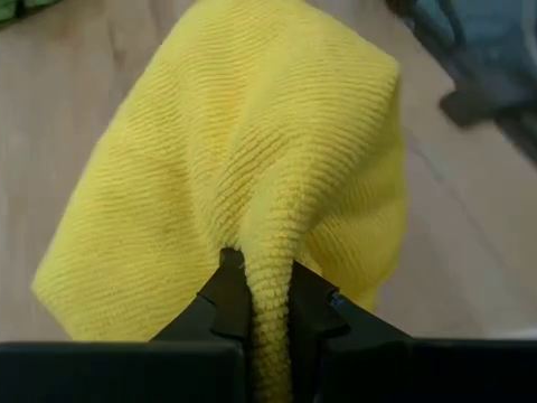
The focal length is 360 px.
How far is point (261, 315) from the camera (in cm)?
7.6
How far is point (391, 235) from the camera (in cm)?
13.1
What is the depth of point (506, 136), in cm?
23.2
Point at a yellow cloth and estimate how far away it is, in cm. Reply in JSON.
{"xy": [246, 158], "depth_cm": 9.9}
